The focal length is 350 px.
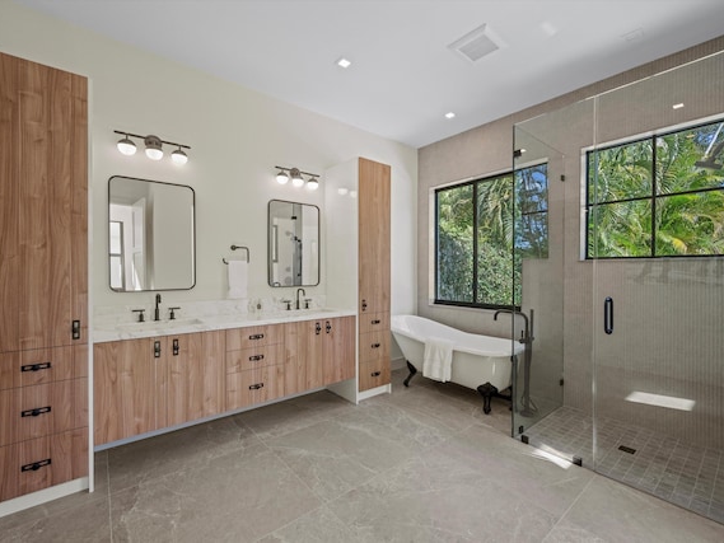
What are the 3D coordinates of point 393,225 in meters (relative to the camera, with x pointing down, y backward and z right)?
(-0.64, -4.90, 0.46)

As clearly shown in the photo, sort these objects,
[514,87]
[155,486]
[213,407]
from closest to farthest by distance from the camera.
[155,486] → [213,407] → [514,87]

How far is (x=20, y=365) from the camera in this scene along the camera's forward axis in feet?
6.86

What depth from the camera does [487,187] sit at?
4.43 meters

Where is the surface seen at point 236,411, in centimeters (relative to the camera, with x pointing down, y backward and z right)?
(135, -345, -121)

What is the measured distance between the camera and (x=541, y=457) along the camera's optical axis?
8.29ft

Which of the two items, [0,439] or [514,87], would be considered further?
[514,87]

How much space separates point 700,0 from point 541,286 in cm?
221

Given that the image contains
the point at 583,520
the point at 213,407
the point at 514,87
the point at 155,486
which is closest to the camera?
the point at 583,520

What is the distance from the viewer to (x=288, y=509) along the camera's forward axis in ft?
6.72

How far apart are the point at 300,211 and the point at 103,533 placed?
2955 millimetres

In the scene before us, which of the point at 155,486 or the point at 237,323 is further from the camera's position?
the point at 237,323

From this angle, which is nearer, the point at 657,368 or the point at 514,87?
the point at 657,368

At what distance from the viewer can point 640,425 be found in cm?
245

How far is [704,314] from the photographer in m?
2.12

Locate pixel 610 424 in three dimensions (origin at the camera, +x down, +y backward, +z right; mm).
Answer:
(1137, -2511, 1852)

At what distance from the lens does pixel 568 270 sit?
3.26m

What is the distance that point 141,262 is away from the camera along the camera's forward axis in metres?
2.99

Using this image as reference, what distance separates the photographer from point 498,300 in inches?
170

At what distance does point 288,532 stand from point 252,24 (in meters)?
3.29

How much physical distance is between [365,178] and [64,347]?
9.24ft

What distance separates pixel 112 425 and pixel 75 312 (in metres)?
0.79

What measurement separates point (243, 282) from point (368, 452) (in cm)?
192
